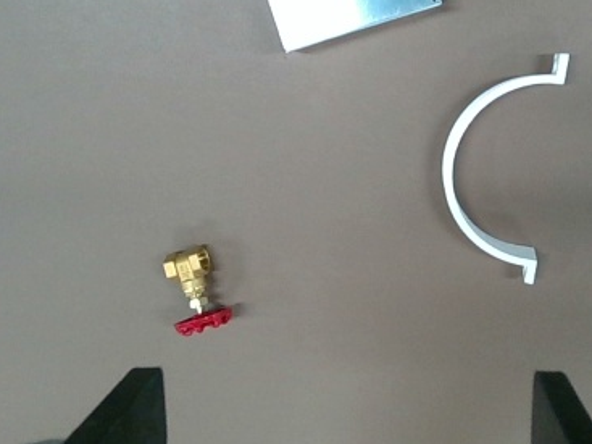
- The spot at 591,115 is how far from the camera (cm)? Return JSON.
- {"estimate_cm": 50.2}
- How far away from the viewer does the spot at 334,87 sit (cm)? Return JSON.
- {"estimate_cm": 53.5}
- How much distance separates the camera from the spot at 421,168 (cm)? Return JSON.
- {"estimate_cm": 54.2}
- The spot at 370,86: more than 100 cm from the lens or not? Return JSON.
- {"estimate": false}
